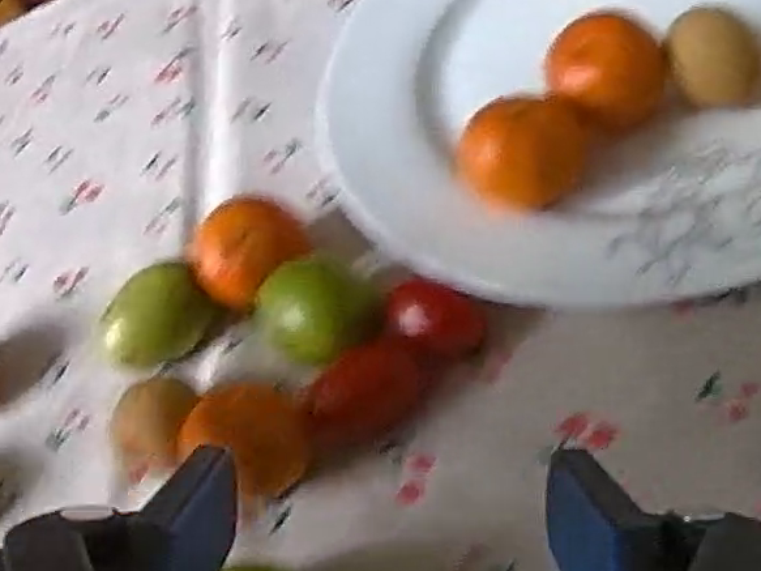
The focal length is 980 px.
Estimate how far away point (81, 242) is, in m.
0.334
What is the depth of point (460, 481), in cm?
21.9
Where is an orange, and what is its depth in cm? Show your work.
Pixel: (606, 67)
Endpoints: (561, 32), (659, 105)
Size in the image = √((659 − 561)² + (105 − 32)²) = 122 px
True size ≈ 3.3 cm
Distance = focal length × true size / size in the image = 980 × 3.3 / 122 = 26.5 cm
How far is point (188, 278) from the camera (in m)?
0.271
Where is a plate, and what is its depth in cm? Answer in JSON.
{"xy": [708, 203], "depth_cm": 23.3}
